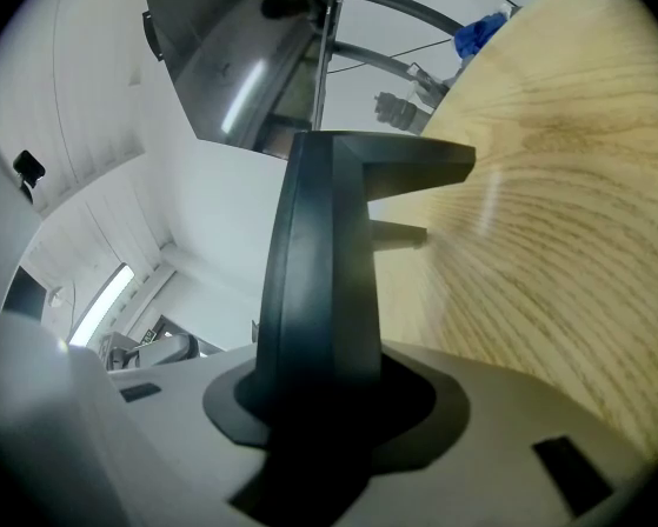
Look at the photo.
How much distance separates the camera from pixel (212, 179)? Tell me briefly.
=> Looks like 1.083 meters.
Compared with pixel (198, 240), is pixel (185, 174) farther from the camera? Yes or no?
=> No
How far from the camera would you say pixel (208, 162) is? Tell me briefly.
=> It's roughly 0.991 meters from the lens.
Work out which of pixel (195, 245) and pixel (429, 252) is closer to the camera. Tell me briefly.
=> Should be pixel (429, 252).
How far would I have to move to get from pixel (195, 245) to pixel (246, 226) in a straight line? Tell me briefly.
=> 0.947 meters
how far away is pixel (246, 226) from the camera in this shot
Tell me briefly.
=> 1.343 meters, roughly.
